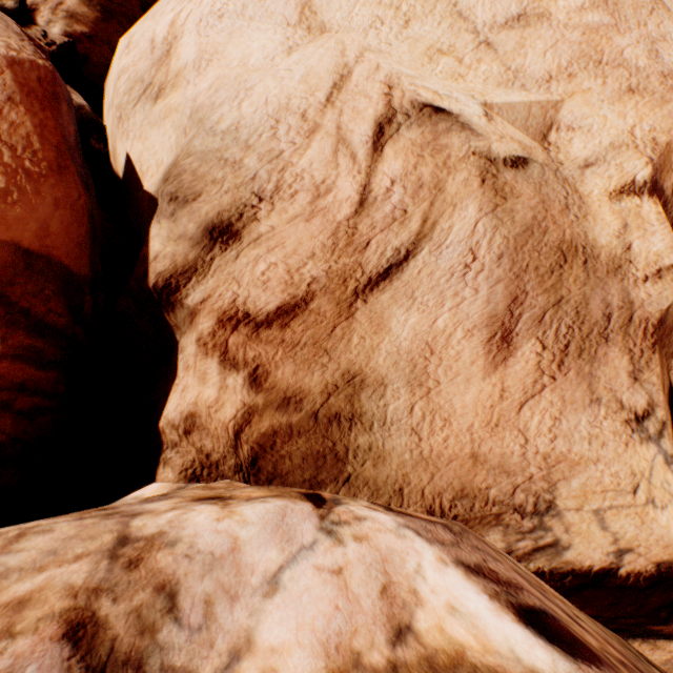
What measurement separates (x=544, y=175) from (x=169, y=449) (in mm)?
5028

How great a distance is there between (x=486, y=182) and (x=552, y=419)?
225cm

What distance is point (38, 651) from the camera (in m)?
1.49

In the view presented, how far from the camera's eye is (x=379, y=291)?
320 cm

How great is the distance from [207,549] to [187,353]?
196 cm

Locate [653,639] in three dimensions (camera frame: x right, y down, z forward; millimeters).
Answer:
(3299, 3157, 3502)

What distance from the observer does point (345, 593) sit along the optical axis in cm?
204

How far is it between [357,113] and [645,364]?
12.5ft

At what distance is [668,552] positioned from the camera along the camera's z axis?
3.10m

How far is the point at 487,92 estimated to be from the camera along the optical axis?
3838mm

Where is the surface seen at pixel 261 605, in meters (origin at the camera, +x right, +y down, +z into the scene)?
(-0.44, 1.57, 1.97)

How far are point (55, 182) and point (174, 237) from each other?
3.27 ft

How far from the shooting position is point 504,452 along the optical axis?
10.1 feet

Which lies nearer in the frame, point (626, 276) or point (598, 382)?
point (598, 382)

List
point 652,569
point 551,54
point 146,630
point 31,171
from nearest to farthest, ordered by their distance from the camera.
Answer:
point 146,630
point 31,171
point 652,569
point 551,54

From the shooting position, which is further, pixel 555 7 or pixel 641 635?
pixel 555 7

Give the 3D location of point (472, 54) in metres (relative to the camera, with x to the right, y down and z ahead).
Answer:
(1.66, -3.43, 4.09)

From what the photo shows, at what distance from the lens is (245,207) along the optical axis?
336cm

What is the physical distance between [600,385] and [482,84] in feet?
12.0

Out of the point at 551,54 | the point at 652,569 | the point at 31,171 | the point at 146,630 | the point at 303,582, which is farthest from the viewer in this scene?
the point at 551,54

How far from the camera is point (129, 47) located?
14.9ft

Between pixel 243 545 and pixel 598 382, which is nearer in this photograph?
pixel 243 545

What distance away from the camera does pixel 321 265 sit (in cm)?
326
